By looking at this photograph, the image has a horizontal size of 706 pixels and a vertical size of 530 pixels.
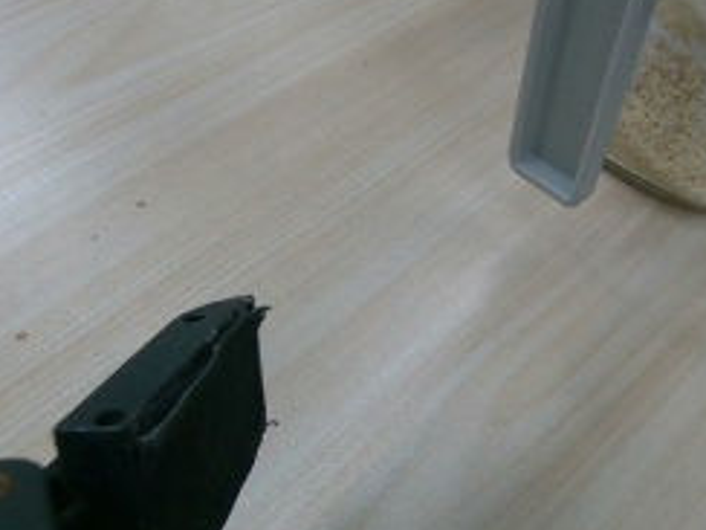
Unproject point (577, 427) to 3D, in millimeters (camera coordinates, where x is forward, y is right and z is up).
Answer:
(134, 50, -36)

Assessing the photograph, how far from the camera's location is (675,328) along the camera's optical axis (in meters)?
0.146

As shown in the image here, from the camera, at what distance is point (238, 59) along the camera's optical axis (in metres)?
0.227

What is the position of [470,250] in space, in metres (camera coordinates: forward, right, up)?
(0.167, 0.032, 0.004)

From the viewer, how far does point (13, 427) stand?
5.95 inches

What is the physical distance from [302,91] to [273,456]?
12.3cm

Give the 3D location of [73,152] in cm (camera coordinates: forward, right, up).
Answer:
(20.5, -8.3, 3.4)

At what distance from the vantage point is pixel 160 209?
187 mm

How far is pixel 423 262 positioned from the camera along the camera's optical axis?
167 millimetres

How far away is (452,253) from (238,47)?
117 millimetres

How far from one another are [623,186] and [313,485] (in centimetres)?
11.9

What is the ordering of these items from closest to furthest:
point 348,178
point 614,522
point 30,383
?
point 614,522
point 30,383
point 348,178

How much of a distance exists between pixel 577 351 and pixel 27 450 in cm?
12.6

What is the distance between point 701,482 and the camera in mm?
123

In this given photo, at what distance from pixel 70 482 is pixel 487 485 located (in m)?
0.086

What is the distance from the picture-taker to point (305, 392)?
0.148 metres

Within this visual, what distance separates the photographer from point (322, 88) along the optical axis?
0.214 m

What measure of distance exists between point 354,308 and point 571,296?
5.6 cm

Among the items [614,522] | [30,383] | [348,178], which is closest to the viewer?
[614,522]

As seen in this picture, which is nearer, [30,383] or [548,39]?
[548,39]

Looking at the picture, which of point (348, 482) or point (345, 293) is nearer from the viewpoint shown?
point (348, 482)

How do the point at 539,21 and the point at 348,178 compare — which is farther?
the point at 348,178

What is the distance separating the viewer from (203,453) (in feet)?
0.265
